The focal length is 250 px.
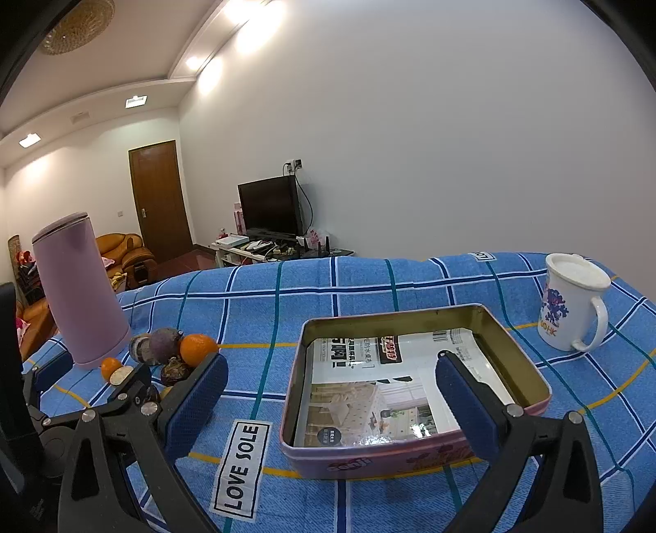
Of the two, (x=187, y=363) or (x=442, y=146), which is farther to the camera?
(x=442, y=146)

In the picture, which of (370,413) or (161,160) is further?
(161,160)

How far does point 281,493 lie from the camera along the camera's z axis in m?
0.131

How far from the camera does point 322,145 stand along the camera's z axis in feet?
4.967

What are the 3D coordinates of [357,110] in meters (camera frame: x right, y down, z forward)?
(0.158, -1.028, 1.239)

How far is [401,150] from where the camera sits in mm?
1183

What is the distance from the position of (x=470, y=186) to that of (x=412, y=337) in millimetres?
1079

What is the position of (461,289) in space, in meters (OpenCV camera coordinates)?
(0.174, 0.009, 0.306)

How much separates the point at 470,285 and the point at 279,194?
169.3 cm

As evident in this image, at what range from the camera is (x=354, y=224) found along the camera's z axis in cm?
158.5

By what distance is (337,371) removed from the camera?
24.5 centimetres

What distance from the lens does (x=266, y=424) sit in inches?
7.59

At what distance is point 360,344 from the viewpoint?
0.272 meters

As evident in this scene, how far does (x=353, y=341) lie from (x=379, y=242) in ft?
4.281

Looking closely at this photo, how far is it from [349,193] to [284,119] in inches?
34.04

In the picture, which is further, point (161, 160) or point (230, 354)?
point (161, 160)

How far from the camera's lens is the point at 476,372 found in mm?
213

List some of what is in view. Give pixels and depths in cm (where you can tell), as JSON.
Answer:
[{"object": "white mug", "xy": [572, 301]}, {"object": "pink tin", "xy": [529, 373], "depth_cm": 15.2}]
